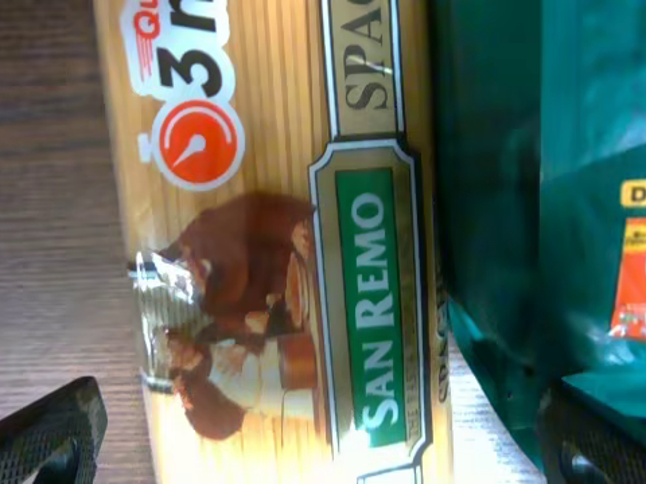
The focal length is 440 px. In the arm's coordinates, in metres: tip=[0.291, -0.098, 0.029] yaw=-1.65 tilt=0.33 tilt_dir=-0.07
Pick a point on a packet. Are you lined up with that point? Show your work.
Packet: at (268, 92)
Going straight down, the gripper lands at: (319, 387)
Gap right in the image ≈ -0.011 m
Gap up in the image ≈ 0.066 m
Image right, in the arm's axes = (cos(yaw), sin(yaw)) = (cos(-1.65), sin(-1.65)) = (-0.079, -0.997)
Image up, in the arm's axes = (-sin(yaw), cos(yaw)) = (0.997, -0.079)
Move = gap right × image right + gap up × image up = -0.011 × (-0.079, -0.997) + 0.066 × (0.997, -0.079) = (0.067, 0.006) m
Goal = tip + move = (0.291, -0.098) + (0.067, 0.006) = (0.358, -0.092) m
Length of the move = √(0.067² + 0.006²) = 0.067 m
Lined up (within 0.02 m)? 0.067 ≥ 0.02, so no
